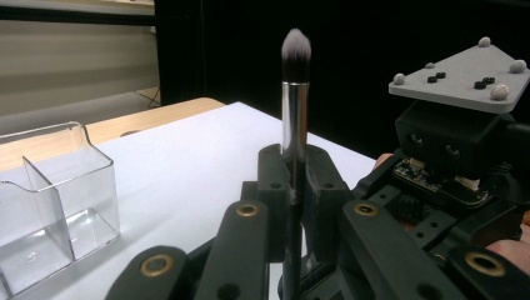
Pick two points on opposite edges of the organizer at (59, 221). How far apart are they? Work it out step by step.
Physical size ≈ 12.0 cm
Opposite edges: (60, 124), (60, 269)
Apparent size = 269 - 124 = 145 px
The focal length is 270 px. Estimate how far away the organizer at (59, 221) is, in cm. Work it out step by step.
Distance = focal length * physical size / apparent size = 270 * 12.0 / 145 = 22.3 cm
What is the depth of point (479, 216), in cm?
12.8
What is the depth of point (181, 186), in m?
0.344
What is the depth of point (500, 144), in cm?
13.2
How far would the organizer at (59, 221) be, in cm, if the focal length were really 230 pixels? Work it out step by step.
Distance = focal length * physical size / apparent size = 230 * 12.0 / 145 = 19.0 cm
